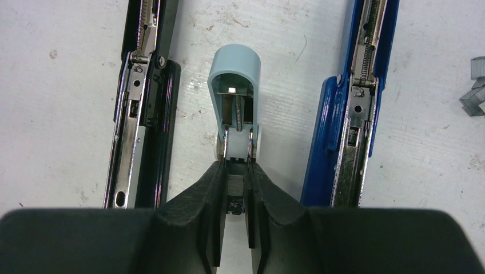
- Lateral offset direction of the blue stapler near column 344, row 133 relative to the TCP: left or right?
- Right
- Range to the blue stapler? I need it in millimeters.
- Approximately 138 millimetres
